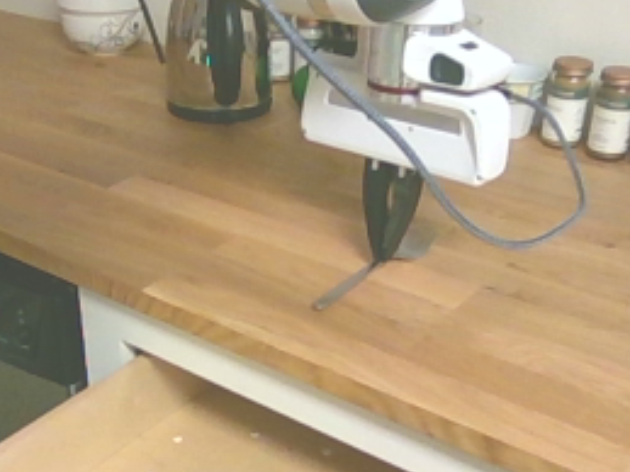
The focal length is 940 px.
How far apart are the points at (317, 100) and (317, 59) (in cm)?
3.9
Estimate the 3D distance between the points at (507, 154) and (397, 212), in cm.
11.2
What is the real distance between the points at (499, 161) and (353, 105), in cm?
14.4
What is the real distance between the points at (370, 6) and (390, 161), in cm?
19.2
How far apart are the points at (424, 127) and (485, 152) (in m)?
0.061
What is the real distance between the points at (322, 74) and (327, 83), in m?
0.010
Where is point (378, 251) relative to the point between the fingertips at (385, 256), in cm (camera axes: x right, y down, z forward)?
-0.8, -0.4, -0.8
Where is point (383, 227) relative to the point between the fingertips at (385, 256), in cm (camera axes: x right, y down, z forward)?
-0.5, -2.6, -1.7
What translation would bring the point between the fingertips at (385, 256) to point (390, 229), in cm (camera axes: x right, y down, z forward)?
-0.1, -2.2, -2.8
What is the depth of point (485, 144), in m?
0.761
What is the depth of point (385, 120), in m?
0.825
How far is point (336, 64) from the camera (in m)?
0.847
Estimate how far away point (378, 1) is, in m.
0.680
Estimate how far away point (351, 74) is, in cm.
83.5
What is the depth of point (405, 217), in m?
0.862
